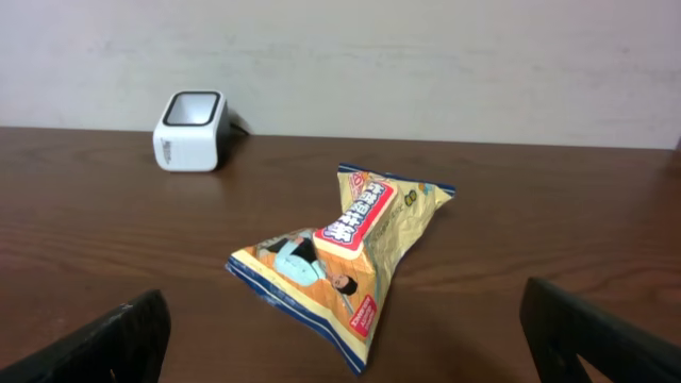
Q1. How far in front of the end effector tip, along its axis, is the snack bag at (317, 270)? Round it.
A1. 0.14 m

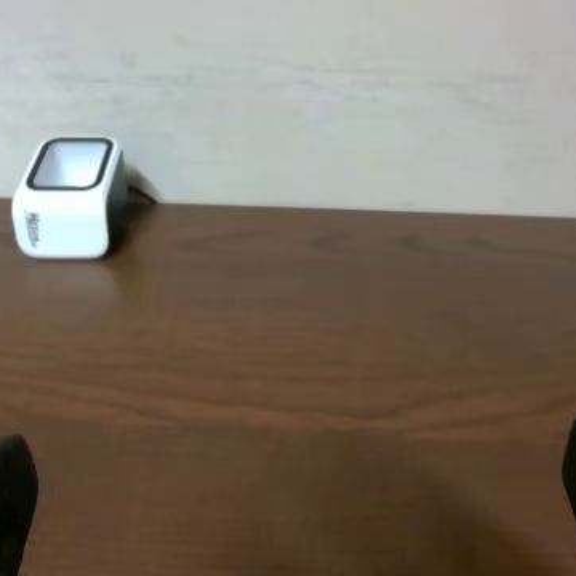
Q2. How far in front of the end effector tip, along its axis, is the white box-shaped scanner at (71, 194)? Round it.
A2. 0.40 m

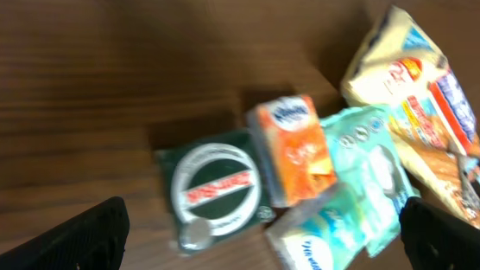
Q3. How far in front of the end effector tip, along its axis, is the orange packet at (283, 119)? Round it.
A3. 0.11 m

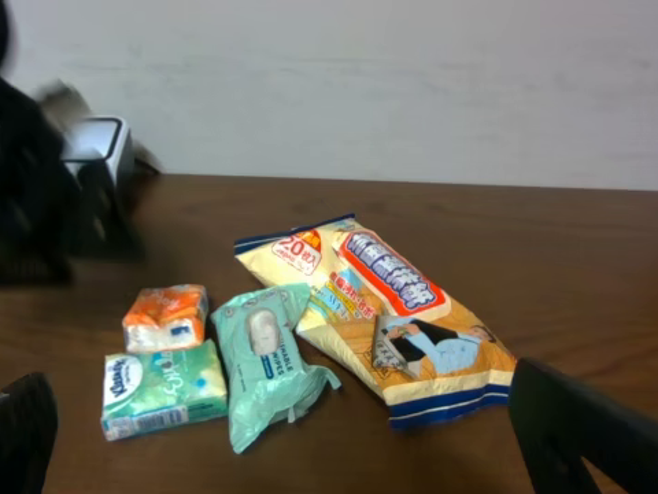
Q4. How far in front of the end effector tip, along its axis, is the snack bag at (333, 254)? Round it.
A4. 0.23 m

